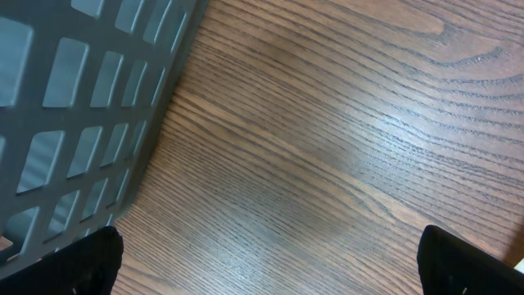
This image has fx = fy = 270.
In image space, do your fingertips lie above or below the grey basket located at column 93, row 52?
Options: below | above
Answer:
below
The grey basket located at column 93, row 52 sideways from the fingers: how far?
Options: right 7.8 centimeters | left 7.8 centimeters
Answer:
left 7.8 centimeters
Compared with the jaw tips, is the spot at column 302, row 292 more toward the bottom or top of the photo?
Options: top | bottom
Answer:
bottom
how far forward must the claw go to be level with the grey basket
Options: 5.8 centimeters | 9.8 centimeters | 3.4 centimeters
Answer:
5.8 centimeters
